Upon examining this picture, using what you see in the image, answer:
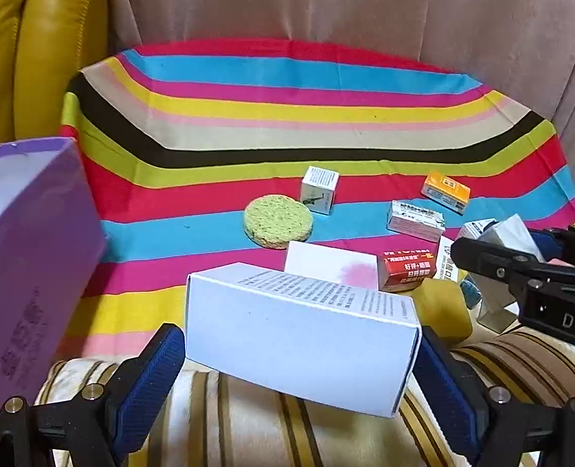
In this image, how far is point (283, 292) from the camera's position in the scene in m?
0.11

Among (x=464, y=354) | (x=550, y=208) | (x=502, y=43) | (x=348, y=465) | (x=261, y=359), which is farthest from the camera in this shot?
(x=502, y=43)

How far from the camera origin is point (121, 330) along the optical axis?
9.80 inches

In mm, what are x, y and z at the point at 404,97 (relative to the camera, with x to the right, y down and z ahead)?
(260, -307, 626)

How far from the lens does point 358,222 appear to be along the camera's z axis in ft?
1.27

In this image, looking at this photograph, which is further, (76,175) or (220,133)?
(220,133)

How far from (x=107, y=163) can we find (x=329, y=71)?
1.544 feet

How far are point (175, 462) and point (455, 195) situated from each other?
1.496 feet

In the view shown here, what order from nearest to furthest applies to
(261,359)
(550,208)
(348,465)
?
(261,359), (348,465), (550,208)

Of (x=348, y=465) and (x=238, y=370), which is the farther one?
(x=348, y=465)

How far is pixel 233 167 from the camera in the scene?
0.45 meters

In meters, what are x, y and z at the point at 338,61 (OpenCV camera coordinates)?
(0.105, -0.365, 0.592)

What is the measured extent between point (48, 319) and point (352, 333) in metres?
0.22

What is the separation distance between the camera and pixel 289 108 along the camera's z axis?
568mm

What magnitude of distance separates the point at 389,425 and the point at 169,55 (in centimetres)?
65.0

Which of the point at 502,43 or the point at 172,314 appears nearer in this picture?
the point at 172,314

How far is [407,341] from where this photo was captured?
0.284 feet

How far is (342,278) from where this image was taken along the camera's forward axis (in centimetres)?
27.6

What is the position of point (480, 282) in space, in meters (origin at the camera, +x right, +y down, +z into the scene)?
(0.110, 0.028, 0.155)

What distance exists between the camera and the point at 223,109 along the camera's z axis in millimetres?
525

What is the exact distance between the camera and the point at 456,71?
0.65 m

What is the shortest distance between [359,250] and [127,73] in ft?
1.50
